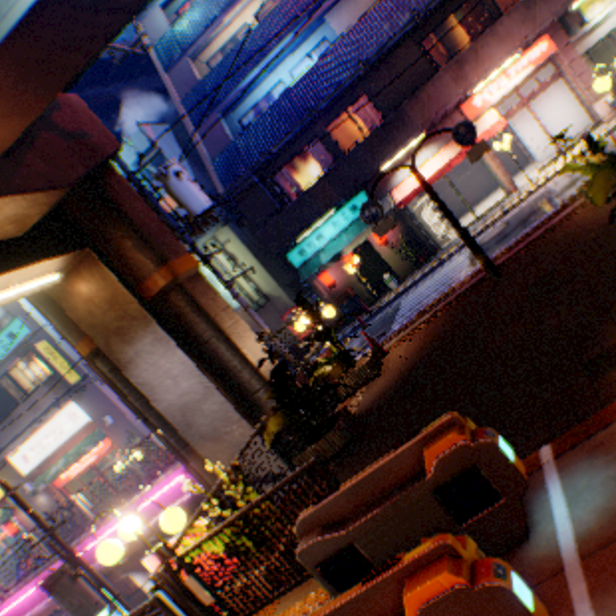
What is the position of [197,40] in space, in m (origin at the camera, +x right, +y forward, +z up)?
(-4.63, 29.43, 11.73)

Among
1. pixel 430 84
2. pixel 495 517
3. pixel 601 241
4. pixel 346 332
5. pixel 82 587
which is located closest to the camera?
pixel 495 517

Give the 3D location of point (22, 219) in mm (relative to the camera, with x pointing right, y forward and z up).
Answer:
(-5019, 12303, 1553)

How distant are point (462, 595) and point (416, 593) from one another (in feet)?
0.86

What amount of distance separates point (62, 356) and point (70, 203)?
18886 mm

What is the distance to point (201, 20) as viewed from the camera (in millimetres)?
29508

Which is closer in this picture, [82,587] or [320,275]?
[82,587]

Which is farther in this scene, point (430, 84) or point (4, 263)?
point (430, 84)

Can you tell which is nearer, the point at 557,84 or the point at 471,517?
the point at 471,517

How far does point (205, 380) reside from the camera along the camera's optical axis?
578 inches

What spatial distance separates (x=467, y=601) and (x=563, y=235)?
1097 cm

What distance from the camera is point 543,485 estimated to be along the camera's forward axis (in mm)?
5636

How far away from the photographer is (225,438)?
49.1 ft

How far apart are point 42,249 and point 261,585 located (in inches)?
327

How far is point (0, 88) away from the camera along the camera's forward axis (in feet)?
32.5

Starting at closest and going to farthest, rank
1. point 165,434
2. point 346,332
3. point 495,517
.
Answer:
point 495,517
point 165,434
point 346,332

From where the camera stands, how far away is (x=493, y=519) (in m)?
5.19

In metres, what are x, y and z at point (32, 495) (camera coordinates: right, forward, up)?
(-13.48, 33.60, -9.50)

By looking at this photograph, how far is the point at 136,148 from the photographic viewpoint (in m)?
30.0

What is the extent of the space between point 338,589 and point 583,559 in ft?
7.62

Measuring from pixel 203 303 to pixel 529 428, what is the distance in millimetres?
9569

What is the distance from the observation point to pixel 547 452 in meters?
6.07

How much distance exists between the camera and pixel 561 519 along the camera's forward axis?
16.5 feet
